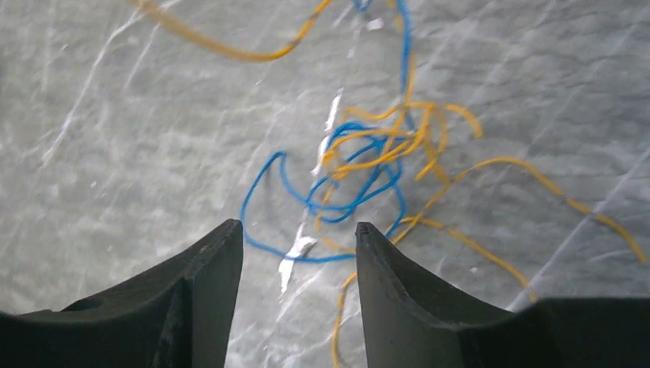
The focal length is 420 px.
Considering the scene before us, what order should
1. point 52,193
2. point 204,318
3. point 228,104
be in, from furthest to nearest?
1. point 52,193
2. point 228,104
3. point 204,318

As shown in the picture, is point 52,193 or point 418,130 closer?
point 418,130

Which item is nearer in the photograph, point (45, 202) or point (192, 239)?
point (192, 239)

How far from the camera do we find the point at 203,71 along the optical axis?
0.25 metres

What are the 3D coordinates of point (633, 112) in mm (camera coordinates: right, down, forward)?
(138, -32, 189)

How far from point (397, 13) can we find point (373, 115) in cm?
5.5

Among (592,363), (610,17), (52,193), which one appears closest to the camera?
(592,363)

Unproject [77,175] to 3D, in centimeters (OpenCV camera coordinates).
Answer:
(-17.0, -0.6, 28.0)

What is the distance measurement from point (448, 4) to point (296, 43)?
3.28 inches

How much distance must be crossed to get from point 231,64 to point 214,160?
0.06 meters

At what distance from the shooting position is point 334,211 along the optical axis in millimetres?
229

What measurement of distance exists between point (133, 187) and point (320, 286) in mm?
137

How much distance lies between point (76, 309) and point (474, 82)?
194mm

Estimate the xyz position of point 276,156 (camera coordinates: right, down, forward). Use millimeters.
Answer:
(-28, -16, 237)

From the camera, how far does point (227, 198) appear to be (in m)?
0.25

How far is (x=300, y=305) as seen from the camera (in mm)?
235

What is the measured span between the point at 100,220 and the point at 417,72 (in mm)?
222

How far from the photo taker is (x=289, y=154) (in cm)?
23.6

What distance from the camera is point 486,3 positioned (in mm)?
205

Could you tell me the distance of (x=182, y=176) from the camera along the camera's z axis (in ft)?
0.84

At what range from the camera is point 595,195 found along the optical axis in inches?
7.61

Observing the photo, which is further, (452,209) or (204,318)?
(452,209)

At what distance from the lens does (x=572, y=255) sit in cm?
19.6
